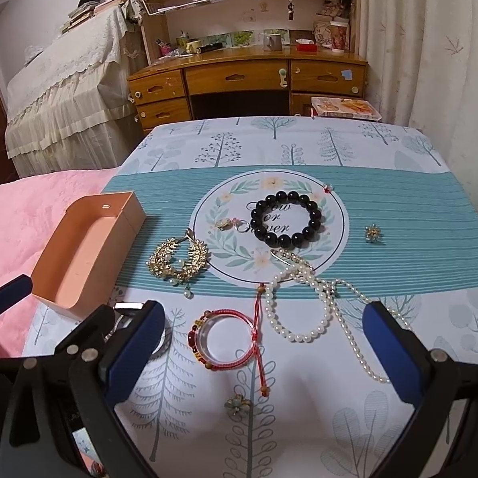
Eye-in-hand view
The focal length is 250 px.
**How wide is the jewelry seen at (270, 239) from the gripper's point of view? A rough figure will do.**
9 cm.

